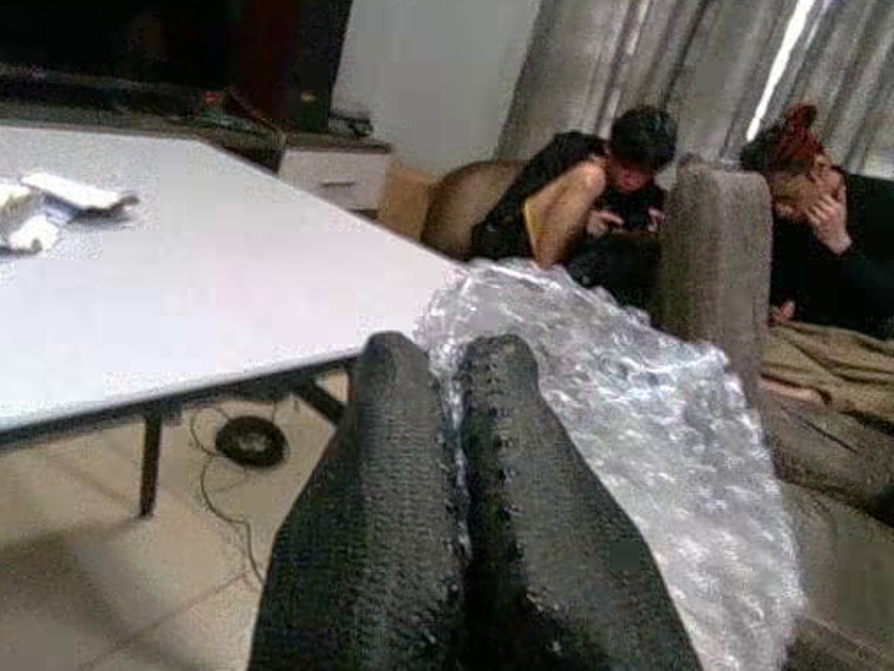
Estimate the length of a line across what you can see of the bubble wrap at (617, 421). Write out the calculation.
Real span ≈ 7.4 cm
Edges: (475, 263), (794, 617)
Apparent span = √((794 - 475)² + (617 - 263)²) = 477 px
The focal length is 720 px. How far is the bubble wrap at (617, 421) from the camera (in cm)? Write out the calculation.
Depth = focal length · real span / apparent span = 720 · 7.4 / 477 = 11.2 cm
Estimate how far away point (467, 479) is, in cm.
7.2
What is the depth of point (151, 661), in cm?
103.1
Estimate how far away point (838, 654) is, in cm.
81.4
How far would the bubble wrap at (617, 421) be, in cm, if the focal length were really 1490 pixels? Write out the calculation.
Depth = focal length · real span / apparent span = 1490 · 7.4 / 477 = 23.1 cm
